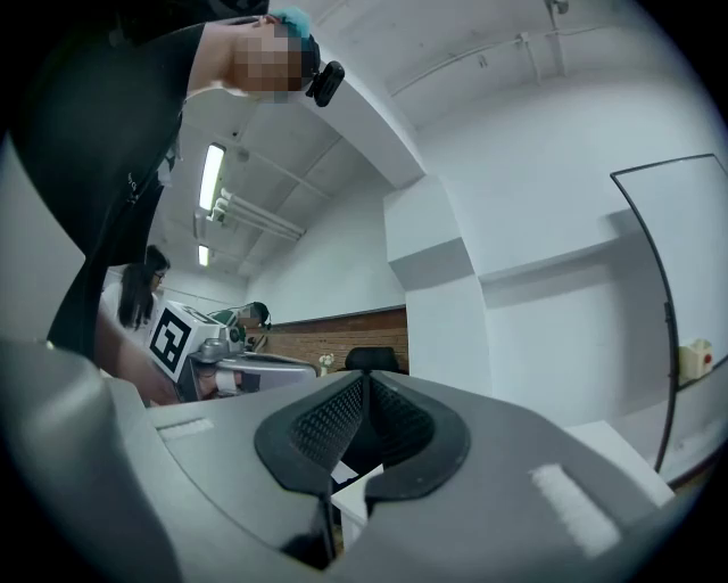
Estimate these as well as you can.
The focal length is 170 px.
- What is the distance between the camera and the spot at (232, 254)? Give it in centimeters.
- It's roughly 355.1 cm from the lens.
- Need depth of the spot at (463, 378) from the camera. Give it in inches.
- 26.3 in from the camera.
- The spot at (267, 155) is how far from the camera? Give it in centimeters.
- Its depth is about 161.0 cm.
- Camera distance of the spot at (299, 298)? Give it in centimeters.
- About 208.8 cm.
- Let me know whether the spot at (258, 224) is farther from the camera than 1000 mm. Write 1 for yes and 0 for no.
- 1
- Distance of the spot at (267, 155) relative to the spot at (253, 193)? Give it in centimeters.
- Straight line: 73.3 cm.
